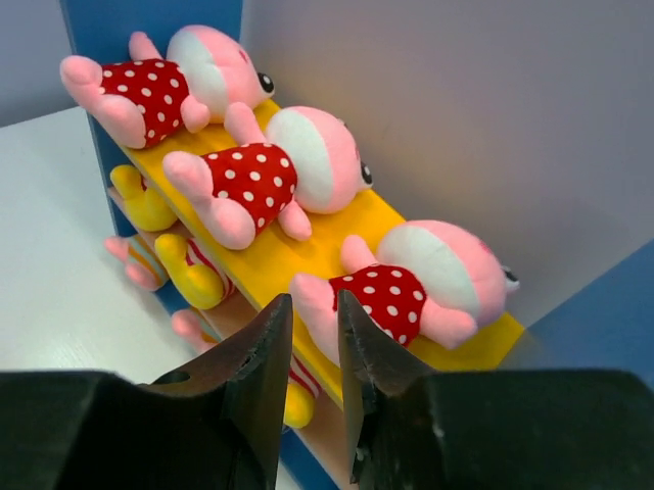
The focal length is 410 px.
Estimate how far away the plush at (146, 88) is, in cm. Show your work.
Actual size ≈ 17.0 cm
Edge pixels: (87, 110), (245, 53)
Size in the image = √((245 - 87)² + (110 - 53)²) = 168 px
Depth = focal length · actual size / size in the image = 410 · 17.0 / 168 = 41.5 cm
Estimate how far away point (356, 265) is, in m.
0.358
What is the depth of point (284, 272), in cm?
37.1
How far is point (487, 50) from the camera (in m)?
0.343
